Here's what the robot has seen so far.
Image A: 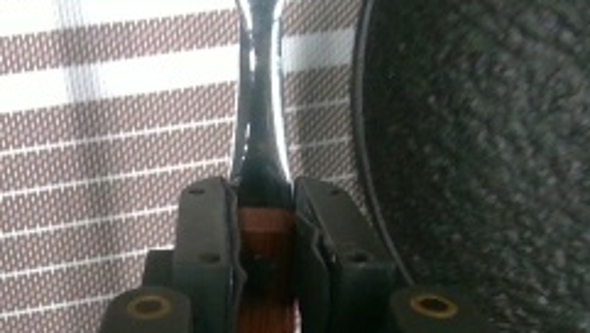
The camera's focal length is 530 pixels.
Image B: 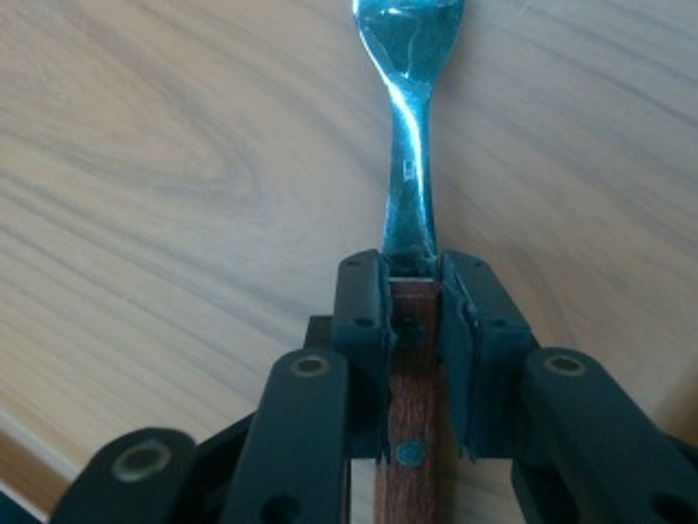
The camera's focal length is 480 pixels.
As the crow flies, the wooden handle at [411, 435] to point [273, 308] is 5.5 centimetres.
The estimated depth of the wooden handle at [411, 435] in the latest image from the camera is 9.3 centimetres.
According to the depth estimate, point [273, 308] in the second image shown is 13.2 centimetres from the camera.
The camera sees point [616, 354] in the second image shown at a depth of 10.7 centimetres.
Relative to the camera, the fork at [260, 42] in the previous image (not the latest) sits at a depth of 9.2 centimetres.
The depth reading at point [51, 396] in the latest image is 15.8 centimetres.
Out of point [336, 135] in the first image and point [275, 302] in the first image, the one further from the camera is point [336, 135] in the first image.
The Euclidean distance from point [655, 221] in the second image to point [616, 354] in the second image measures 3.2 centimetres.
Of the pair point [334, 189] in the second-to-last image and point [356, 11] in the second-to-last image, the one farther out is point [356, 11] in the second-to-last image.
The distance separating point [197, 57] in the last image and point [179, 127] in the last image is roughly 1.9 centimetres.
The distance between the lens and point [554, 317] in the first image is 19.9 centimetres.
